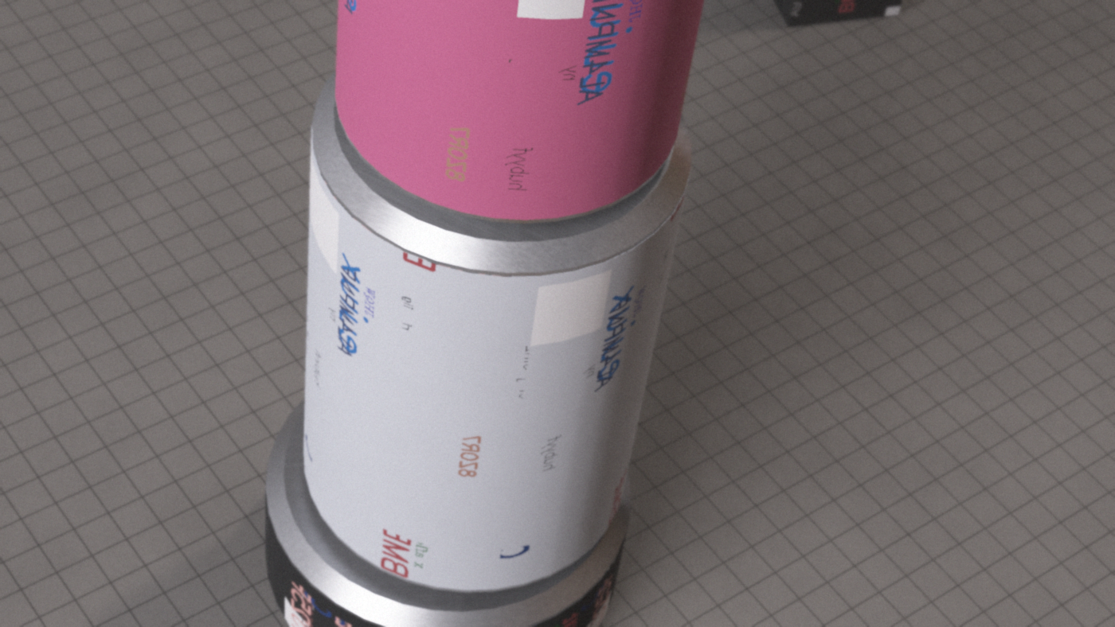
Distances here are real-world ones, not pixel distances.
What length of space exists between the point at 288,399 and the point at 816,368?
0.466 ft

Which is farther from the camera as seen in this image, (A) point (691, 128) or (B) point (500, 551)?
(A) point (691, 128)

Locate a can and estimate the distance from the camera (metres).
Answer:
(475, 369), 0.401 metres

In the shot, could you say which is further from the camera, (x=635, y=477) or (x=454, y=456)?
(x=635, y=477)

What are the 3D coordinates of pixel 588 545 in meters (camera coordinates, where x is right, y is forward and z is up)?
(0.007, 0.464, -0.052)

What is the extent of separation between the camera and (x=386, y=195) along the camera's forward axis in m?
0.385

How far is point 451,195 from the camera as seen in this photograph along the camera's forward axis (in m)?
0.375

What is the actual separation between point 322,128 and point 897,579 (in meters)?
0.204

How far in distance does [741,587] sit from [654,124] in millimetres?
172

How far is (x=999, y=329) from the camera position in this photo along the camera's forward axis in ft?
1.905

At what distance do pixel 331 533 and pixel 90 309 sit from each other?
12.2cm

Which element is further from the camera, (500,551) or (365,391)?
(500,551)

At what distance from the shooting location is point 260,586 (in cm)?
49.8

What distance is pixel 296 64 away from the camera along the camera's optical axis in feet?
2.048

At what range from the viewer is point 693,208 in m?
0.601

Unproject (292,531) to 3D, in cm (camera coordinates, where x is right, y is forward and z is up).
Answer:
(-5.9, 46.8, -4.9)

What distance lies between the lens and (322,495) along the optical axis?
459 millimetres

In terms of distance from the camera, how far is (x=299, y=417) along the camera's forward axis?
48.9 centimetres
